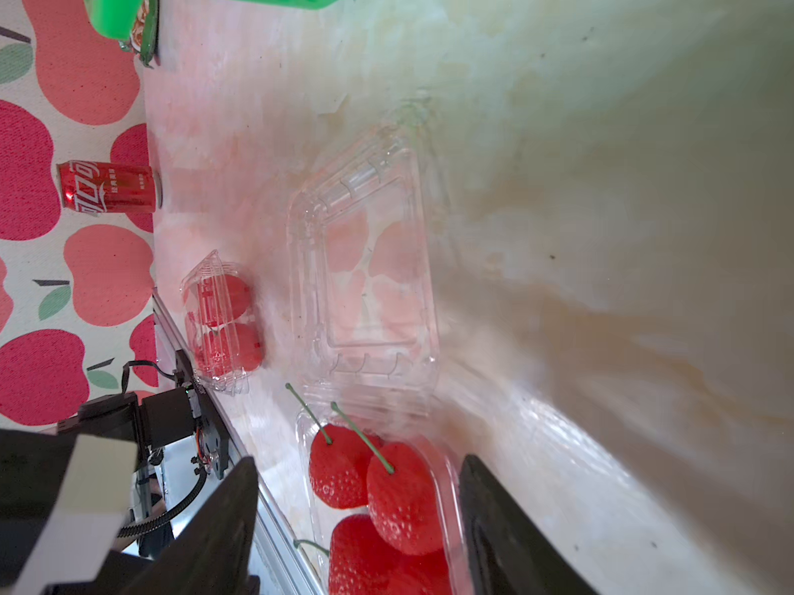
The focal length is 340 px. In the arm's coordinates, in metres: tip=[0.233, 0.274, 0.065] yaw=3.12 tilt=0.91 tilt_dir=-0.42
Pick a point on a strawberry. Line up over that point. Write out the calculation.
Strawberry: at (420, 575)
Where the gripper would land: (464, 415)
Offset right in the image ~ -0.001 m
Offset up in the image ~ -0.053 m
Image right, in the arm's axes = (cos(yaw), sin(yaw)) = (cos(3.12), sin(3.12)) = (-1.000, 0.022)
Image up, in the arm's axes = (-sin(yaw), cos(yaw)) = (-0.022, -1.000)
Move = offset right * image right + offset up * image up = -0.001 * (-1.000, 0.022) + (-0.053) * (-0.022, -1.000) = (0.002, 0.053) m
Goal = tip + move = (0.233, 0.274) + (0.002, 0.053) = (0.235, 0.327) m
Distance to move = sqrt(0.002**2 + 0.053**2) = 0.053 m
Lined up to begin with (within 0.02 m)? 0.053 >= 0.02, so no
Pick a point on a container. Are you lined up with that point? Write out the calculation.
Container: at (224, 338)
Where the gripper would land: (464, 415)
Offset right in the image ~ -0.195 m
Offset up in the image ~ -0.011 m (measured in the arm's xy plane; from this camera angle, the point appears above the landing spot)
Image right, in the arm's axes = (cos(yaw), sin(yaw)) = (cos(3.12), sin(3.12)) = (-1.000, 0.022)
Image up, in the arm's axes = (-sin(yaw), cos(yaw)) = (-0.022, -1.000)
Move = offset right * image right + offset up * image up = -0.195 * (-1.000, 0.022) + (-0.011) * (-0.022, -1.000) = (0.195, 0.007) m
Goal = tip + move = (0.233, 0.274) + (0.195, 0.007) = (0.428, 0.281) m
Distance to move = sqrt(0.195**2 + 0.007**2) = 0.195 m
Lined up (within 0.02 m)? 0.195 >= 0.02, so no
